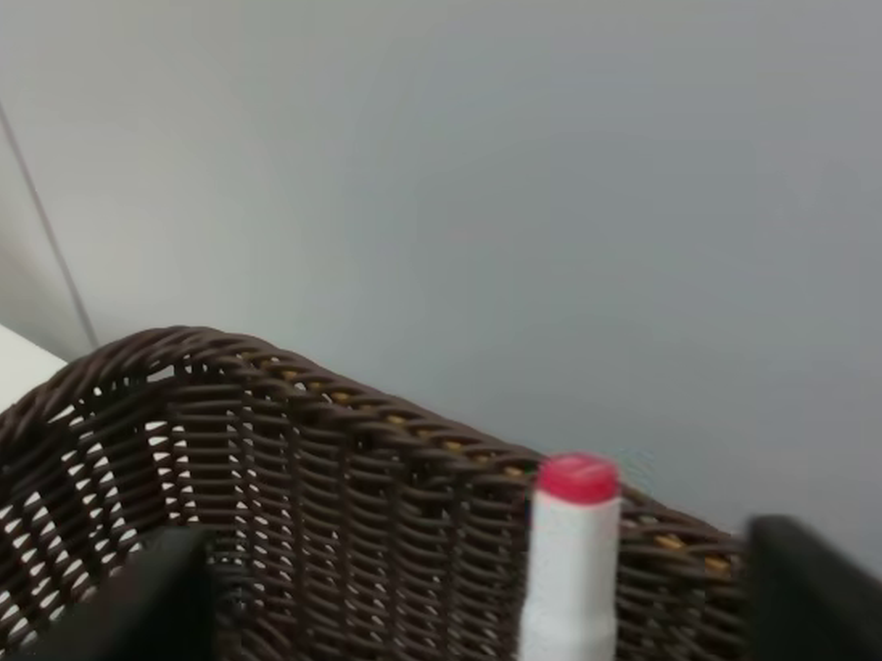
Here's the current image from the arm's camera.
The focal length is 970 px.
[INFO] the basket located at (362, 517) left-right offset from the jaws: left 3.3 cm
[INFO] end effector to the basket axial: 18.1 cm
